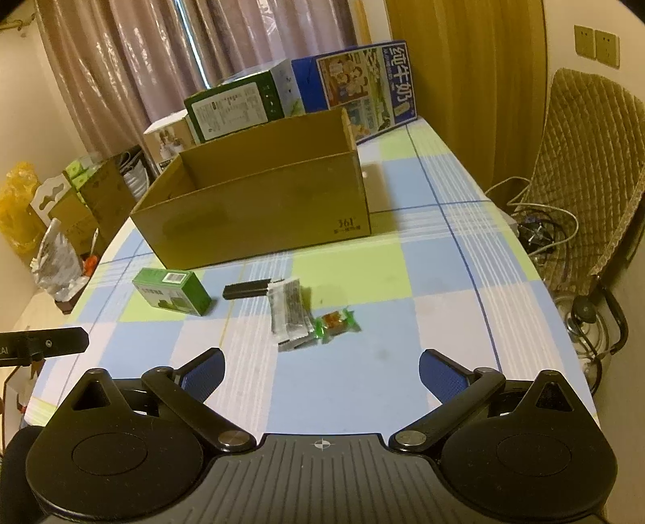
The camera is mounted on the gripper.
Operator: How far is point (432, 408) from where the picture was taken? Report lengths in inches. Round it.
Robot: 9 in
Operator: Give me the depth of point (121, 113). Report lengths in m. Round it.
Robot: 1.33 m
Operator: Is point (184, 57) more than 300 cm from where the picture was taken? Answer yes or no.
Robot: no
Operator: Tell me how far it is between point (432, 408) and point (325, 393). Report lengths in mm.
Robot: 100 mm
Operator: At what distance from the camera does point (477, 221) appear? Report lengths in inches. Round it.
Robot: 15 in
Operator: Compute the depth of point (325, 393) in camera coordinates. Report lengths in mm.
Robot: 269 mm
